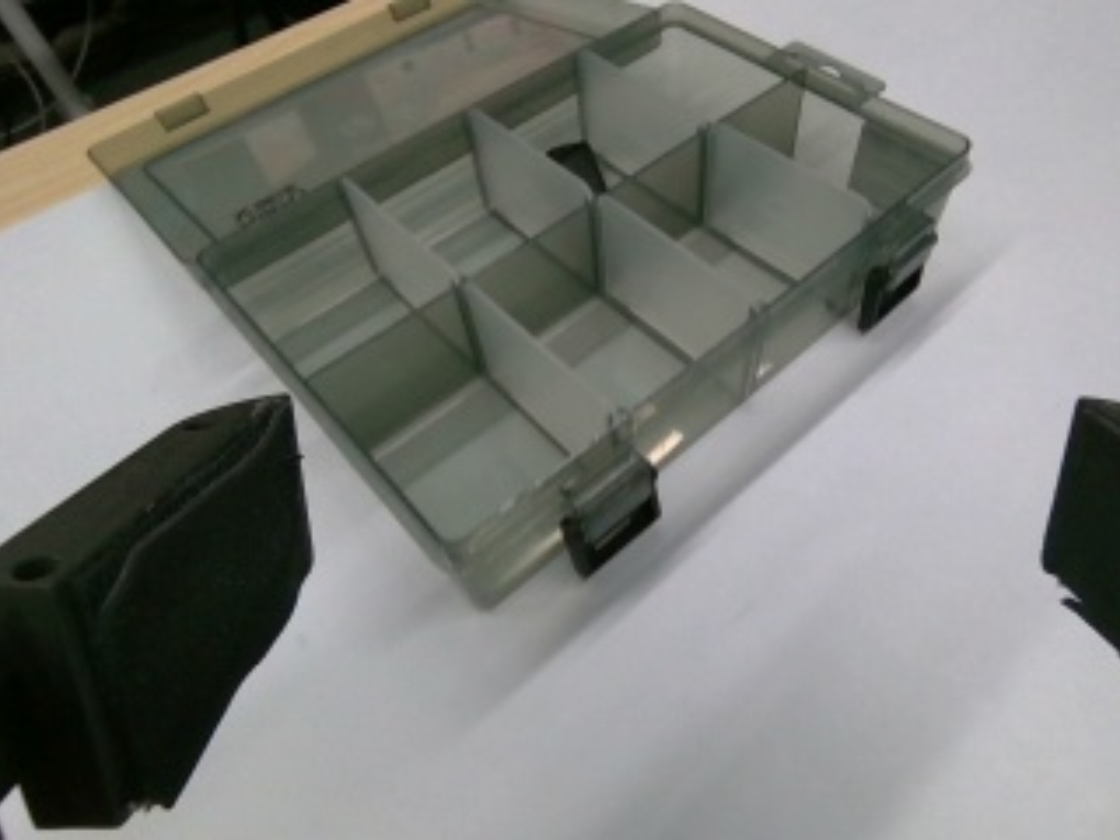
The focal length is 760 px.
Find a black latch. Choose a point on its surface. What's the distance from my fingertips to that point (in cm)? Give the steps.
Where the fingertips would meet: at (688, 470), depth ≈ 11.4 cm
Black latch: at (614, 505), depth ≈ 18.0 cm
Ahead = object depth − fingertip depth = 18.0 − 11.4 = 6.6 cm
Right of the fingertips ≈ -1.2 cm
Down from the fingertips ≈ 1.3 cm
Total distance = √(ahead² + right² + down²) = √(6.6² + (-1.2)² + 1.3²) = 6.8 cm
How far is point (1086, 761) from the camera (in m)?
0.166
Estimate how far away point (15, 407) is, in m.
0.237
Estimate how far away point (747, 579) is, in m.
0.194
